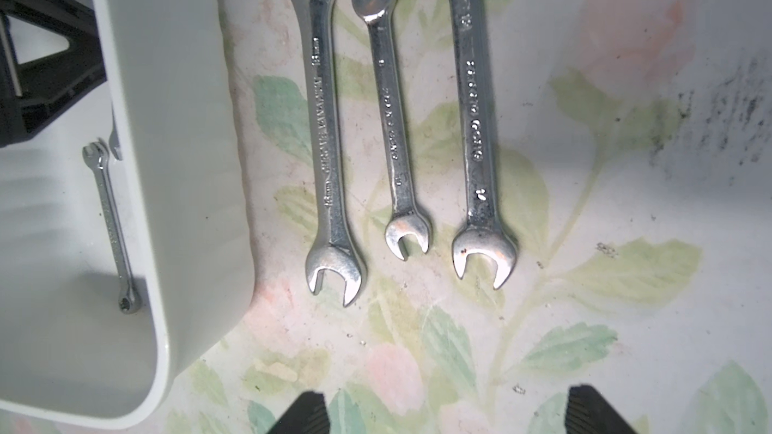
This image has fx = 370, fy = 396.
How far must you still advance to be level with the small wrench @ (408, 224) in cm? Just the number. 8.8
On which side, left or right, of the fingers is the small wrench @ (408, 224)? left
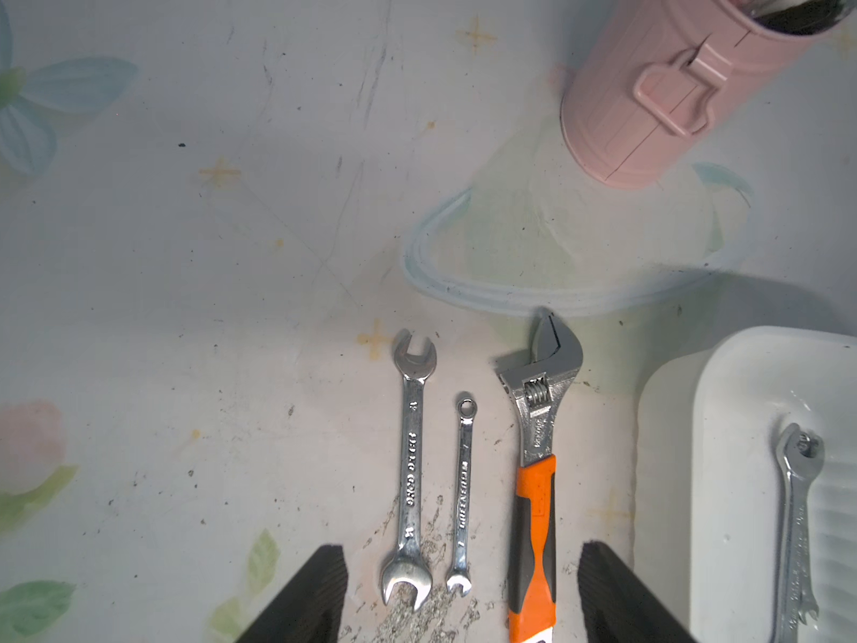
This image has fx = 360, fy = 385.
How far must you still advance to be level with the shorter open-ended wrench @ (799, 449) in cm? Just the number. 13.7
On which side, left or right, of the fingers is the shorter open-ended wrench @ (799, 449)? right
